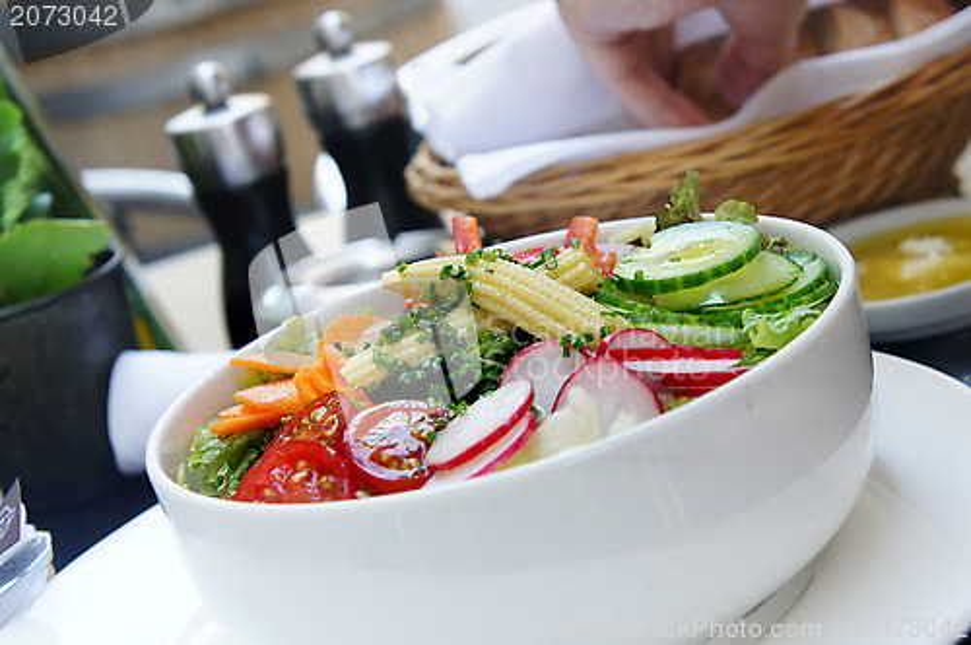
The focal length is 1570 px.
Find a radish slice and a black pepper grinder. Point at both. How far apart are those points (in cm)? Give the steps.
Radish slice: pixel (680, 368), depth ≈ 40.6 cm
Black pepper grinder: pixel (234, 181), depth ≈ 81.7 cm
Difference across the image ≈ 20.0 cm
Depth difference = 81.7 - 40.6 = 41.1 cm
Total distance = sqrt(difference across the image^2 + depth difference^2) = sqrt(20.0^2 + 41.1^2) = 45.7 cm
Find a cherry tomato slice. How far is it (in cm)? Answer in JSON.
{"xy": [298, 475], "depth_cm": 42.0}
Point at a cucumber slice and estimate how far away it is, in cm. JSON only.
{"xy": [686, 257], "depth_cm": 46.0}
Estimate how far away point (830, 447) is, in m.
0.395
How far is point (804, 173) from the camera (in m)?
0.661
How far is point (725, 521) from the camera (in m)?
0.384
